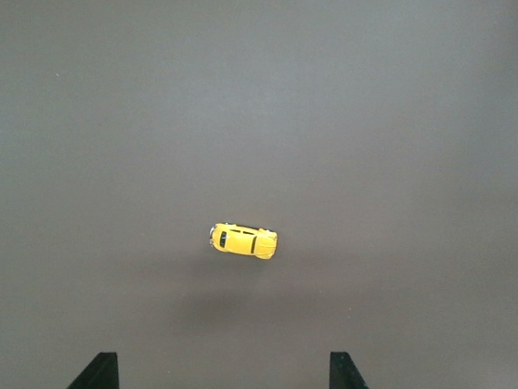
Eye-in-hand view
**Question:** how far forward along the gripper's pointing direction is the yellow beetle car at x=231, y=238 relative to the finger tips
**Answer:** 41.2 centimeters

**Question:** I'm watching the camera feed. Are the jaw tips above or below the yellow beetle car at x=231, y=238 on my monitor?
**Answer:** below

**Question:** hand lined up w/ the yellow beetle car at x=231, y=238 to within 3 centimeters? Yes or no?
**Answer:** yes

